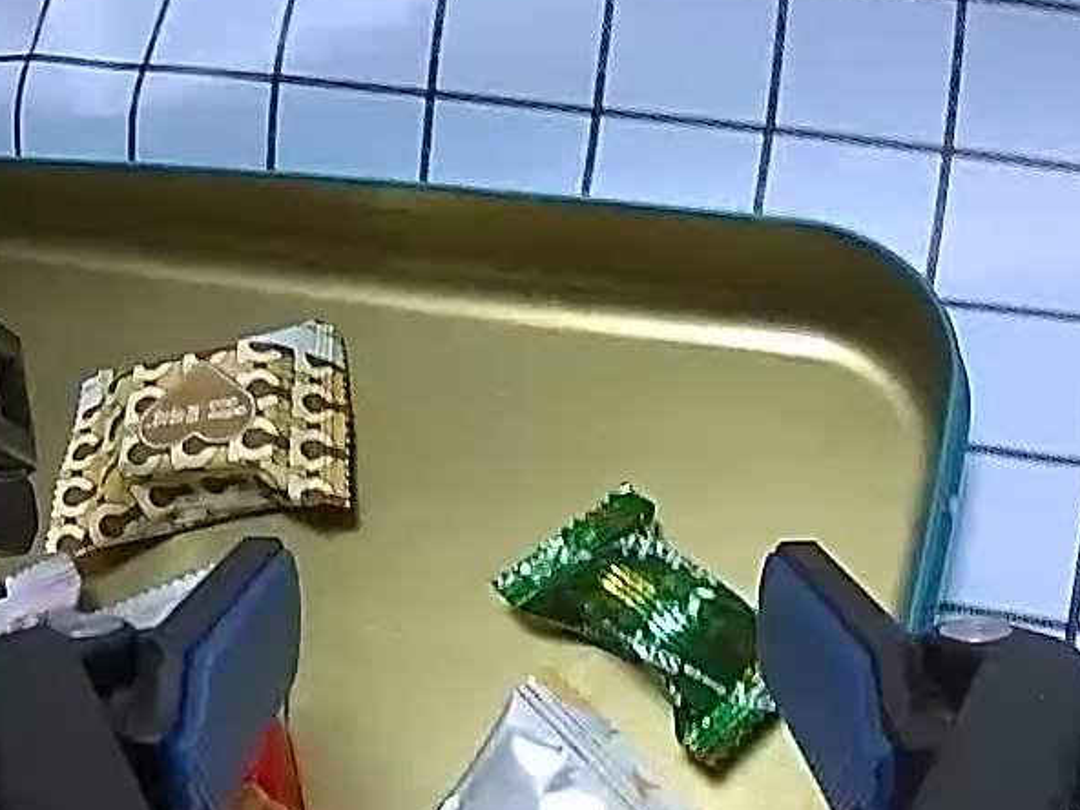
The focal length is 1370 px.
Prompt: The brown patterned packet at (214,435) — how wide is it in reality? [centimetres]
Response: 3.9 cm

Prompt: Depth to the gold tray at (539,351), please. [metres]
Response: 0.302 m

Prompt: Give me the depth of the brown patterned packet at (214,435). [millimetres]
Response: 284 mm

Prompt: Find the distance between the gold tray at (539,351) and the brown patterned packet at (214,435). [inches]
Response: 2.9 in

